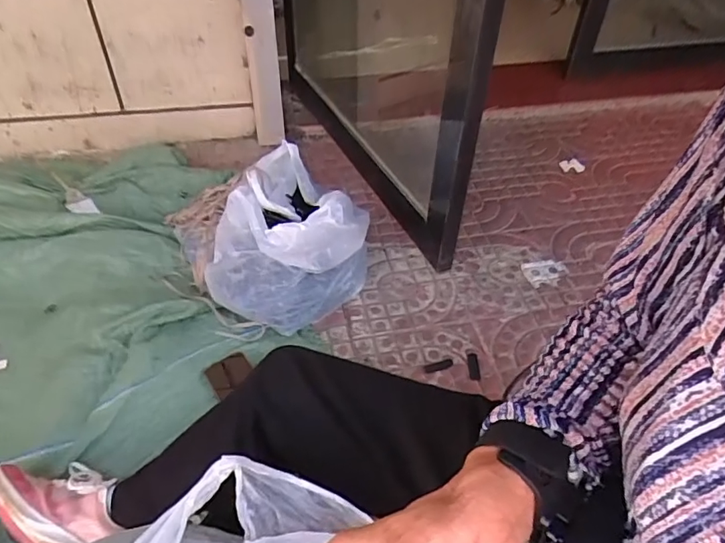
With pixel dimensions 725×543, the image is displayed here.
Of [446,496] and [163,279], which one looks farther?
[163,279]

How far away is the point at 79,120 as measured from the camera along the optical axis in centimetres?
137.2

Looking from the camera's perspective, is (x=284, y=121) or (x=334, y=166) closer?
(x=334, y=166)

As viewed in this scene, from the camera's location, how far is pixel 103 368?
924 millimetres

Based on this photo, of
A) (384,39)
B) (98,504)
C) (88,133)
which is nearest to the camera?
(98,504)

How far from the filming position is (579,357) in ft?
1.133

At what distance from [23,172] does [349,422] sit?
1.105 meters

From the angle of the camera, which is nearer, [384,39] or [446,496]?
[446,496]

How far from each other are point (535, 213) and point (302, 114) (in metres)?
0.797

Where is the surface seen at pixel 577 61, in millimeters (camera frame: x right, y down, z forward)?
(817, -798, 1963)

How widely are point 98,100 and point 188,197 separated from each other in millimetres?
370

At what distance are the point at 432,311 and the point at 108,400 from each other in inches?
24.64

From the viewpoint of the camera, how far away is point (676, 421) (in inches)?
8.70

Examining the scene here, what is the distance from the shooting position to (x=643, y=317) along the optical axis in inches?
12.93

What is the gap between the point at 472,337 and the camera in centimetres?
104.2

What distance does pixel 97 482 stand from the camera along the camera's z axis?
0.745 metres

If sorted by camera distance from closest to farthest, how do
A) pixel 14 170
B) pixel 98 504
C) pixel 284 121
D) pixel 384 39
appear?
pixel 98 504 → pixel 14 170 → pixel 284 121 → pixel 384 39

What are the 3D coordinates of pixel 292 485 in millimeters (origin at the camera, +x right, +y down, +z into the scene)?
(-60, 183, 441)

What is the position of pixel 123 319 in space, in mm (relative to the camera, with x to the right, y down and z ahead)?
(-449, 90, 970)

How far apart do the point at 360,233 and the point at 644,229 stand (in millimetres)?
761

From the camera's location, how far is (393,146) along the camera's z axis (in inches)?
63.78

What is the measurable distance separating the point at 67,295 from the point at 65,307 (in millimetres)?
46

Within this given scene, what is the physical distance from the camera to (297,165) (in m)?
1.223
